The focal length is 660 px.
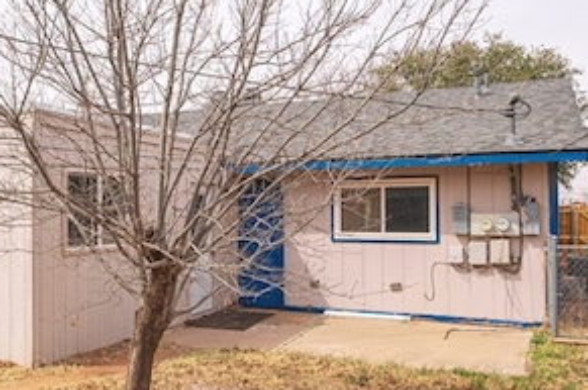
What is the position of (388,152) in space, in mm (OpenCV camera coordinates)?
(1342, -612, 9988)

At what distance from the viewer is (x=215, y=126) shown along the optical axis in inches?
165

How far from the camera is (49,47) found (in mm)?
3924

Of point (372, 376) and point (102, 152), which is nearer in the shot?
point (102, 152)

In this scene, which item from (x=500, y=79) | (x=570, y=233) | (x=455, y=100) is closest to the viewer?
(x=455, y=100)

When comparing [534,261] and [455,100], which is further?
[455,100]

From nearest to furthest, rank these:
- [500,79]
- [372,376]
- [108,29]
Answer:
[108,29], [372,376], [500,79]

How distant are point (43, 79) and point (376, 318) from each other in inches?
295

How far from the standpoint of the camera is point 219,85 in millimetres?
4318

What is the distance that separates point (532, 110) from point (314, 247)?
159 inches

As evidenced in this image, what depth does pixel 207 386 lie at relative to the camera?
6045 mm

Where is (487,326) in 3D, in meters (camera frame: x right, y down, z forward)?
(2.74, 1.90, 9.97)

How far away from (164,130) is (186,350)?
462 cm

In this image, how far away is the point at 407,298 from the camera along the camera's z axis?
10.5m

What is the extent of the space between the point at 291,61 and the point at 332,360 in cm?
439

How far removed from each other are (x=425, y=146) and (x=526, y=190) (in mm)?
1519

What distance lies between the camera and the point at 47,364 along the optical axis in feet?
22.9

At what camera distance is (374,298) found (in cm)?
1065

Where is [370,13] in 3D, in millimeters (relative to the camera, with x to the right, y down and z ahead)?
(437, -1079, 4071)

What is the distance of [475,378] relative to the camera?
6.83 meters

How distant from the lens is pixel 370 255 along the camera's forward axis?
1068 centimetres

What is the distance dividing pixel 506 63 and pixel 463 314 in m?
17.9

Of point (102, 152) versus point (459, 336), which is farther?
point (459, 336)
